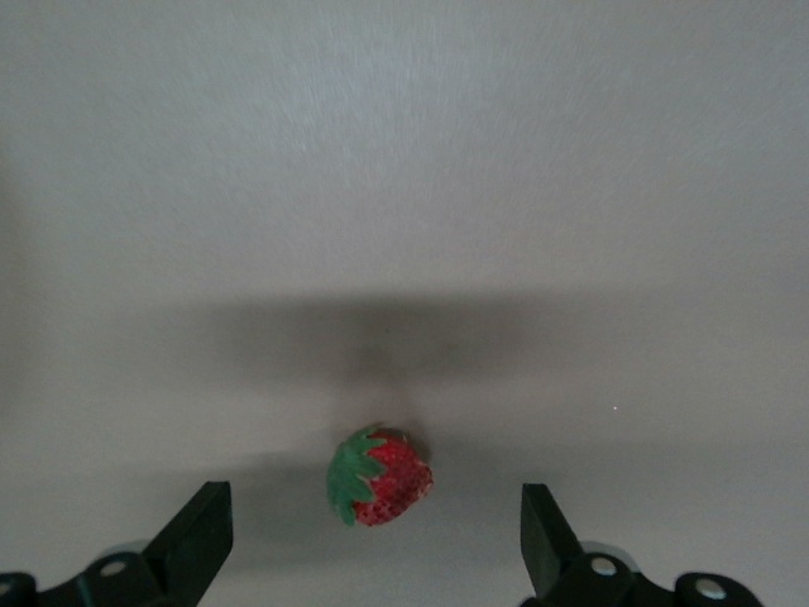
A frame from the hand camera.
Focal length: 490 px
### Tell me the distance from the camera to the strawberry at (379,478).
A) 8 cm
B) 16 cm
B

